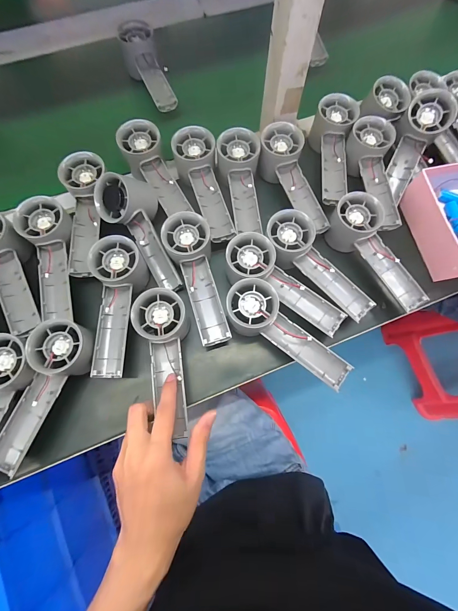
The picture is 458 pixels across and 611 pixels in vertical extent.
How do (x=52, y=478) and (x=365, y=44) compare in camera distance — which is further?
(x=365, y=44)

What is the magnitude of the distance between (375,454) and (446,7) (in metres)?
1.28

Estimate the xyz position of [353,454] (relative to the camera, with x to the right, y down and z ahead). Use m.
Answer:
(0.475, 0.569, 1.070)

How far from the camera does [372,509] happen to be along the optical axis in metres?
1.00

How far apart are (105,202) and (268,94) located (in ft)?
0.85

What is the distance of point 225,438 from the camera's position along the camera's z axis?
436 mm

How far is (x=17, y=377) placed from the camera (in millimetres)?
284

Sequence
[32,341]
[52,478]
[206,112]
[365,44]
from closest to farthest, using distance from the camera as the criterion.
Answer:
[32,341] → [206,112] → [52,478] → [365,44]

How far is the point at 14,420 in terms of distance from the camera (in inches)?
11.53

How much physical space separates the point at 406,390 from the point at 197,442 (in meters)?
1.03

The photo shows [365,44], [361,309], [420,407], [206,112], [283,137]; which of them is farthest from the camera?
[420,407]

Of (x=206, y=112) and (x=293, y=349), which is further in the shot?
(x=206, y=112)

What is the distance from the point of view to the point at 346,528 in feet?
3.26

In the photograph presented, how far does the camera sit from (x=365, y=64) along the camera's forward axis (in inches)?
27.97

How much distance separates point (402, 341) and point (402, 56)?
83.0 cm

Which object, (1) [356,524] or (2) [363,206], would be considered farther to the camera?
(1) [356,524]

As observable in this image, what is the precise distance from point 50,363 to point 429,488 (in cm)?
122.8

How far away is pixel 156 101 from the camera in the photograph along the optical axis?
16.96 inches

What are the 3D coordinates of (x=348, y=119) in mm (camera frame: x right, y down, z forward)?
(167, -260, 392)

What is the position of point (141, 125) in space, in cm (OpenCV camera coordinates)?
(-11.8, -24.1, 37.4)

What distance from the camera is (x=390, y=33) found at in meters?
0.66

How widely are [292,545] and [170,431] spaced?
23.9 centimetres

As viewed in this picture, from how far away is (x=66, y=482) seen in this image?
0.54m
